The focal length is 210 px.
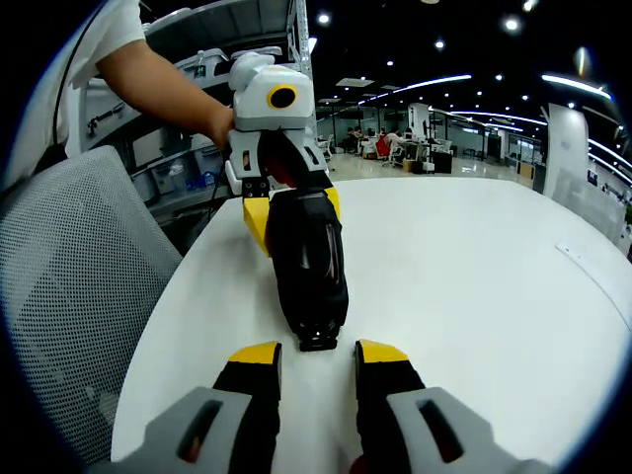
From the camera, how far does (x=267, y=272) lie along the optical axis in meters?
0.21

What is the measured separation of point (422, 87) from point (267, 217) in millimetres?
6324

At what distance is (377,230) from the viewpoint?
0.27 metres

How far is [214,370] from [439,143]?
5407mm

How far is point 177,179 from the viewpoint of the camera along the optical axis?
3.088 ft

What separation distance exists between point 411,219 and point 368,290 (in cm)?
17.3

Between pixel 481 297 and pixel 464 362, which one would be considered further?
pixel 481 297

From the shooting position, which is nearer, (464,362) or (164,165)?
(464,362)

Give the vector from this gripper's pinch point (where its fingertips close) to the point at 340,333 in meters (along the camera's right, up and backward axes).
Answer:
(0.011, -0.001, -0.012)

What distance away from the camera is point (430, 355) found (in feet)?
0.36

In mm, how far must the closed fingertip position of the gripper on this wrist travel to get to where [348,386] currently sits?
35

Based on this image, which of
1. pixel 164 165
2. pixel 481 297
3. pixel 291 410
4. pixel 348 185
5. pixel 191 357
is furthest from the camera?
pixel 164 165

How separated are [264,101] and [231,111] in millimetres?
91

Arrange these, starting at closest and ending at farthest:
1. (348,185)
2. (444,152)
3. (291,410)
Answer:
(291,410)
(348,185)
(444,152)

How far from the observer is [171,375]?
0.10 metres

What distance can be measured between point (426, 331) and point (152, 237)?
311 mm

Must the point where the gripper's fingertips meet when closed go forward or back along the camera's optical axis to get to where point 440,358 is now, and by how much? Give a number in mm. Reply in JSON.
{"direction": "back", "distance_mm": 20}

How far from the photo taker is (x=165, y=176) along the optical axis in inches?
39.76

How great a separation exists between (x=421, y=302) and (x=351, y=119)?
634.9cm

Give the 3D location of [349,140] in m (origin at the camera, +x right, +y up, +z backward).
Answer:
(0.847, 2.950, -5.400)

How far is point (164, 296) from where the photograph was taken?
0.17 meters

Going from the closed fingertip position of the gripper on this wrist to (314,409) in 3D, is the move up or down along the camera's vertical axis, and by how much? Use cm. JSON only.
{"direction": "down", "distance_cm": 3.0}

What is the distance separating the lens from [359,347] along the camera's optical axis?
0.329ft

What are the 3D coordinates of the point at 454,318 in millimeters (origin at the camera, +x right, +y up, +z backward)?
(106, -58, -131)

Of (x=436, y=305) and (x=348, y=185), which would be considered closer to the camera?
(x=436, y=305)

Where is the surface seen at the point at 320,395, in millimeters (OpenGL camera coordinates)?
(1, -87, -97)

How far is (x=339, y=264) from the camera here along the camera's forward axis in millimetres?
128
